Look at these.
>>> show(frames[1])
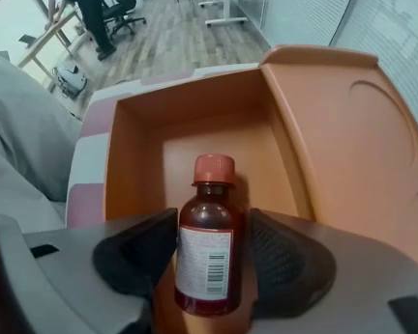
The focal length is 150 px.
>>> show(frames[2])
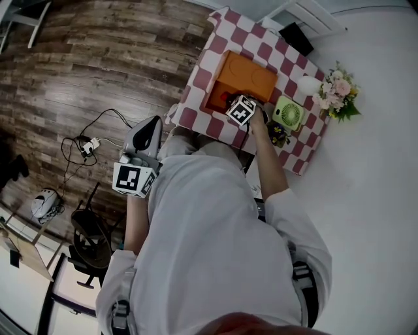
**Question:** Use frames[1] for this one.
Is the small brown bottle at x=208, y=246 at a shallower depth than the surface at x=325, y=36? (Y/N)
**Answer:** Y

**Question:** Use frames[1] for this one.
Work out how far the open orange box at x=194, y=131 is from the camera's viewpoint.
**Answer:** 15.2cm

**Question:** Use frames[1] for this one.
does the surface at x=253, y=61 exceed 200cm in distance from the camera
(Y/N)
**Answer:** N

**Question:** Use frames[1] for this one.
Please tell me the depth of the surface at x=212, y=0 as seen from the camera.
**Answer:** 137.3cm

